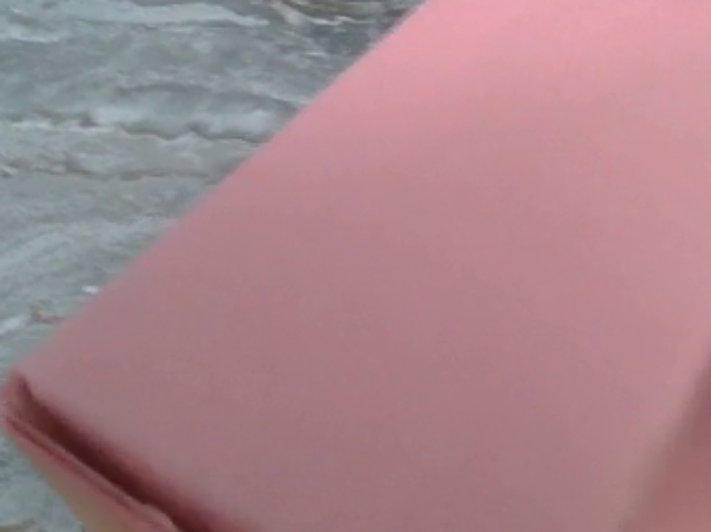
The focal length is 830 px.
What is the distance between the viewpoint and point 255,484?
0.150 feet

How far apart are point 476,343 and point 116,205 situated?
0.574 feet

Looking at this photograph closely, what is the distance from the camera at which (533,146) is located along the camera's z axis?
6.1 centimetres

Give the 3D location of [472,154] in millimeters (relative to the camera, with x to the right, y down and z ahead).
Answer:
(9, -8, 61)

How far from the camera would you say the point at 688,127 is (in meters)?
0.06

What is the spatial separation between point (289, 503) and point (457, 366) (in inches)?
0.49

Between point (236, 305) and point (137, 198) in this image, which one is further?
point (137, 198)

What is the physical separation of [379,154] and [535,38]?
0.02m

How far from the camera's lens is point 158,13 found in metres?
0.27

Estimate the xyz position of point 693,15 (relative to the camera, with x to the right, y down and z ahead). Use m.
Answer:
(0.030, -0.022, 0.072)

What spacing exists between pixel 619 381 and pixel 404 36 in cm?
3.9

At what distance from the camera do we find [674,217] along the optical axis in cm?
5.5

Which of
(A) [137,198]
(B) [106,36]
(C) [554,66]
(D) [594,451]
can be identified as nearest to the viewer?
(D) [594,451]

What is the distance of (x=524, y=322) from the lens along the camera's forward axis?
0.05 meters

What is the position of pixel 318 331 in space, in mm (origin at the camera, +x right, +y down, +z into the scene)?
(-2, 4, 52)

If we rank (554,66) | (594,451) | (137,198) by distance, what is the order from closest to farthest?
1. (594,451)
2. (554,66)
3. (137,198)

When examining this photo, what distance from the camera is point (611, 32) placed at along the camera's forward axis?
0.07 meters

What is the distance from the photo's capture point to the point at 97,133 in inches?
8.99

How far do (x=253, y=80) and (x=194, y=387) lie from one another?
0.654ft

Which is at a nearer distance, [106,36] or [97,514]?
[97,514]

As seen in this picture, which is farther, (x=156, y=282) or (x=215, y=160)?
(x=215, y=160)

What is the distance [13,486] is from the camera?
0.526 feet

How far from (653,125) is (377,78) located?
2.2 cm
